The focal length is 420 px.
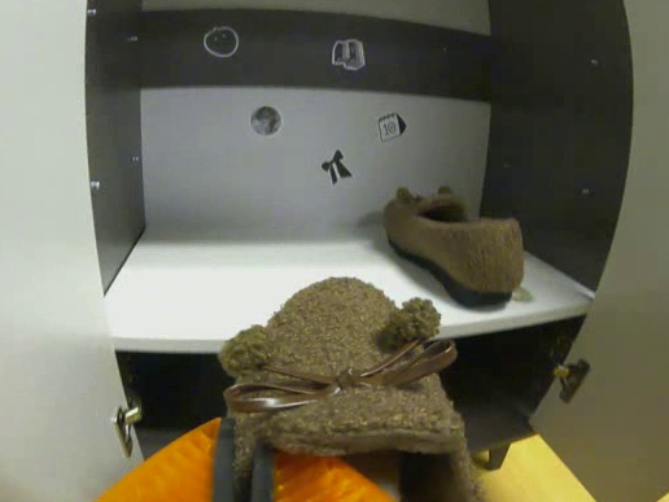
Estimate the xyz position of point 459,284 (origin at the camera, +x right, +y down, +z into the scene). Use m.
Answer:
(0.117, 0.036, 0.372)

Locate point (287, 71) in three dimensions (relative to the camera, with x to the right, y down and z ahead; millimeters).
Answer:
(-51, -257, 479)

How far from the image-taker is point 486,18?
0.502 metres

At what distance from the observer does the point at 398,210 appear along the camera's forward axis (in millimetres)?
475

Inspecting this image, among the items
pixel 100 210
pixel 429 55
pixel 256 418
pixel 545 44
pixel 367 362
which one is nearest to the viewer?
pixel 256 418

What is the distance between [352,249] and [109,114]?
1.038 ft

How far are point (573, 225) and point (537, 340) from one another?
0.534 ft

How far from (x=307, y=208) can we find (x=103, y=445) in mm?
419

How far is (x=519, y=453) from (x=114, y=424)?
576mm

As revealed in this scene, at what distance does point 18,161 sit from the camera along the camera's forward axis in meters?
0.138

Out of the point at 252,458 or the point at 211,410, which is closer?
the point at 252,458

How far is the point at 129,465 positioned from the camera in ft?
0.897

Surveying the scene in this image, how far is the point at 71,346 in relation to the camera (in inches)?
7.73

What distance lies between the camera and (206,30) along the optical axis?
1.419ft

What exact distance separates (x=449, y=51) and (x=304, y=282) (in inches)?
16.50

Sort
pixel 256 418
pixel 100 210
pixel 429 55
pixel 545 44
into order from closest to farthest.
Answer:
pixel 256 418
pixel 100 210
pixel 545 44
pixel 429 55

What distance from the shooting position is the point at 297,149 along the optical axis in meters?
0.524

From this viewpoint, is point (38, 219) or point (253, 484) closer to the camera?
point (253, 484)

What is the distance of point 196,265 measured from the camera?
1.352ft

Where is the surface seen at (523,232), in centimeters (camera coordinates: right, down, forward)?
(26.2, -2.4, 52.8)

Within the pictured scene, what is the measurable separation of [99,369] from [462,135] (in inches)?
21.85

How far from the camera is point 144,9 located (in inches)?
15.91

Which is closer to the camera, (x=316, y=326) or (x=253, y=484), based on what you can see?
(x=253, y=484)
